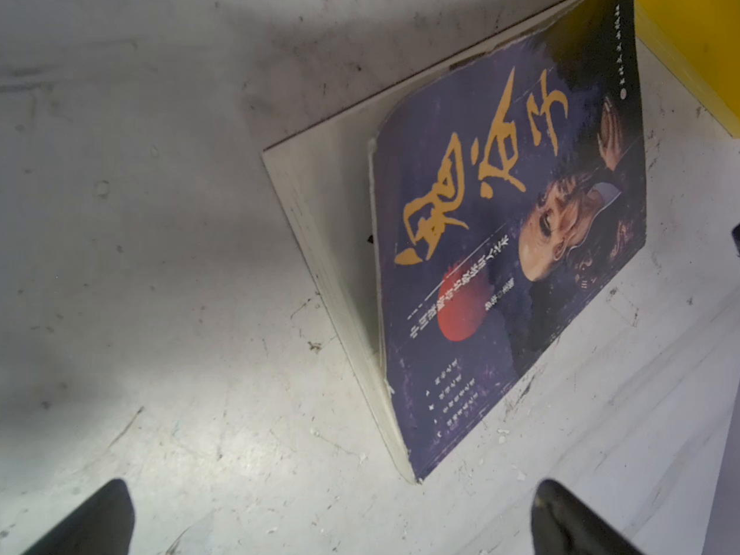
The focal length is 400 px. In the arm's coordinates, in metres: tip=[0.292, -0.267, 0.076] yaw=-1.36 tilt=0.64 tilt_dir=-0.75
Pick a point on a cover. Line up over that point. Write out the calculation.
Cover: at (509, 152)
Spot straight below the gripper: (248, 411)
Error right in the image: about 0.108 m
Error up in the image: about 0.090 m
Image right, in the arm's axes = (cos(yaw), sin(yaw)) = (cos(-1.36), sin(-1.36)) = (0.209, -0.978)
Image up, in the arm's axes = (-sin(yaw), cos(yaw)) = (0.978, 0.209)
Move = error right * image right + error up * image up = 0.108 * (0.209, -0.978) + 0.090 * (0.978, 0.209) = (0.111, -0.087) m
New position = tip + move = (0.292, -0.267) + (0.111, -0.087) = (0.403, -0.354) m
Distance to move = sqrt(0.111^2 + (-0.087)^2) = 0.141 m
Lined up already (within 0.02 m)? 0.141 >= 0.02, so no
